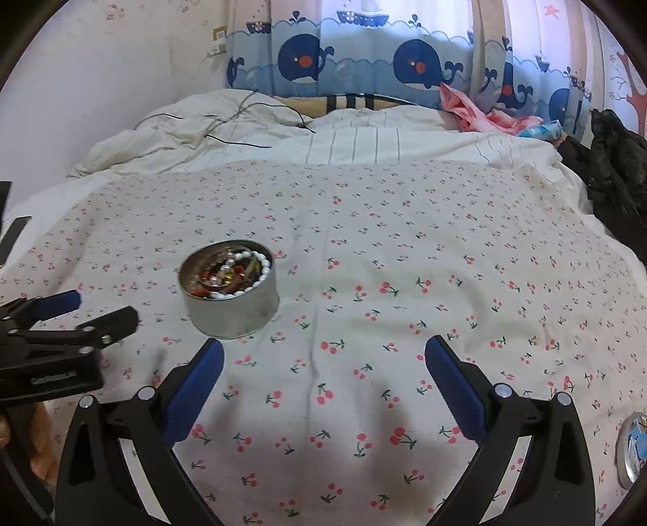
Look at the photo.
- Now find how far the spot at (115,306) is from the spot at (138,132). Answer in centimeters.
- 67.3 centimeters
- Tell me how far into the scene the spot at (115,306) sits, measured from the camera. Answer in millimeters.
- 234 millimeters
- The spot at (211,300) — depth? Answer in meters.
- 0.185 meters
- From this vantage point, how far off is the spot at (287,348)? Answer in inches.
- 7.7 inches
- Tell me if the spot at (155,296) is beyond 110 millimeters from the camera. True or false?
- true
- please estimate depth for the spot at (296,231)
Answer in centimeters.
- 33.1 centimeters
